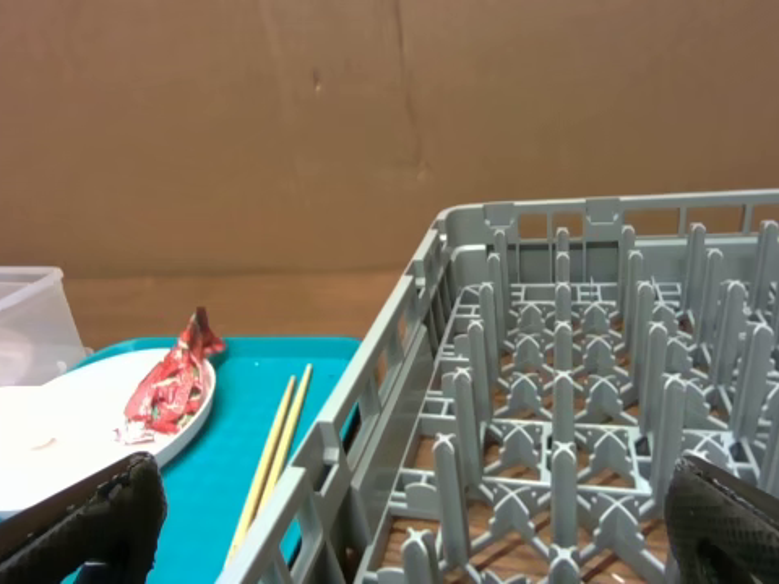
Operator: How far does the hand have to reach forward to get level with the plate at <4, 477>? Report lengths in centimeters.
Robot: 21.6 centimeters
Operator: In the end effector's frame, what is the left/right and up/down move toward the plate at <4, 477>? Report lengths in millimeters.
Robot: left by 300 millimeters / down by 212 millimeters
